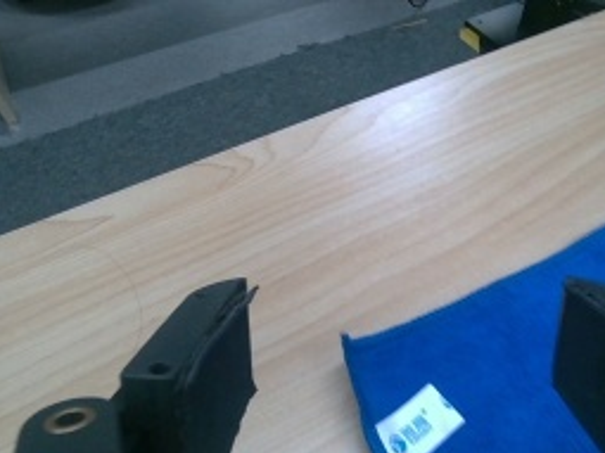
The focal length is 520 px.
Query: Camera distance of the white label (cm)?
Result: around 20.5 cm
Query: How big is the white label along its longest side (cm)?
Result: around 3.3 cm
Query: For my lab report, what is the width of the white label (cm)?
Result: around 2.0 cm
